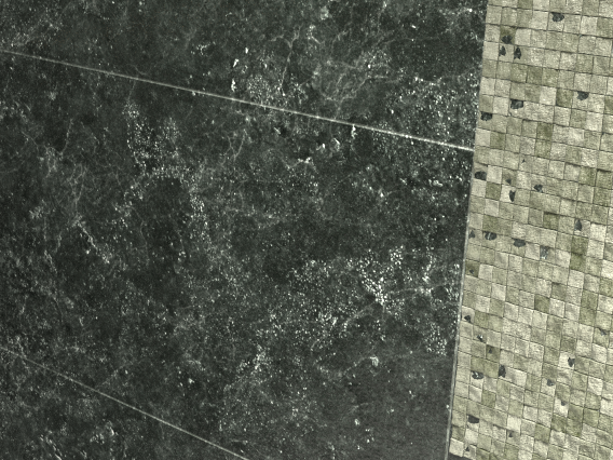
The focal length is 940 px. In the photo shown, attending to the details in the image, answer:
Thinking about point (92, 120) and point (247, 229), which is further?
point (92, 120)

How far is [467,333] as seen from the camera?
3.86ft

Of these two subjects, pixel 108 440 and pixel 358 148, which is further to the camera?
pixel 108 440

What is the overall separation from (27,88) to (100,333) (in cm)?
42

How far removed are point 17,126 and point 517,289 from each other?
39.3 inches

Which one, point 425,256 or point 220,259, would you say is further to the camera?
point 220,259

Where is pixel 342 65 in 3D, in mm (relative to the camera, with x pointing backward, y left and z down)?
(-1246, -48, -213)

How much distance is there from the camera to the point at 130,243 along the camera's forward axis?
1606mm

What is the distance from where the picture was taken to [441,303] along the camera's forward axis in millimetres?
1199

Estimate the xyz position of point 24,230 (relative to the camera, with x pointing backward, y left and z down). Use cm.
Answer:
(-180, 48, 0)

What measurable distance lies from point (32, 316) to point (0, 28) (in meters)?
0.50

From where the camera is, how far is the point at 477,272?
115cm

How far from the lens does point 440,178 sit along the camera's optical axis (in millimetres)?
1169

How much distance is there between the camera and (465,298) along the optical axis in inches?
46.0

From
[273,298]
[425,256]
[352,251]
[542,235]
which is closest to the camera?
[542,235]

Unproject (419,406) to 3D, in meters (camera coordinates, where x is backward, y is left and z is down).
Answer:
(-1.25, -0.15, 0.24)

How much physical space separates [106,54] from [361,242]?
548 millimetres

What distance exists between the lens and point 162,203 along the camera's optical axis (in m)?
1.54

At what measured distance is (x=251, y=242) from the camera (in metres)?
1.42

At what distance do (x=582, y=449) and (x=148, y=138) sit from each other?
32.2 inches

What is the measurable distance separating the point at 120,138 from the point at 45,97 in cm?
19

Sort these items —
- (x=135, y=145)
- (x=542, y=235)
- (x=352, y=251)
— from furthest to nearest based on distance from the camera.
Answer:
(x=135, y=145), (x=352, y=251), (x=542, y=235)

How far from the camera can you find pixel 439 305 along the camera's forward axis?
1202mm
